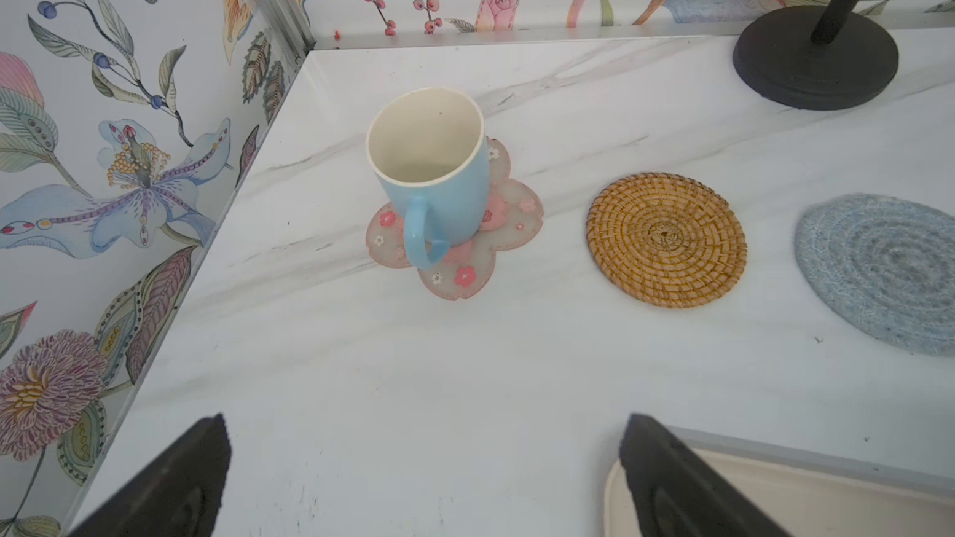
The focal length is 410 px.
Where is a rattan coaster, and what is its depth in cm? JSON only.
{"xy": [667, 243], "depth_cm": 31.0}
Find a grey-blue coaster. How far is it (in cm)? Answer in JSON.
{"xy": [901, 266], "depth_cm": 26.8}
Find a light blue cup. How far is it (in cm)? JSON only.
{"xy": [426, 136], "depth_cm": 32.7}
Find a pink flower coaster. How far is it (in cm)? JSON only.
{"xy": [512, 223], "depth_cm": 35.1}
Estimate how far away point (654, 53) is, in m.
0.42
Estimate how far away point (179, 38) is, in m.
0.43
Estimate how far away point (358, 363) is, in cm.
31.9
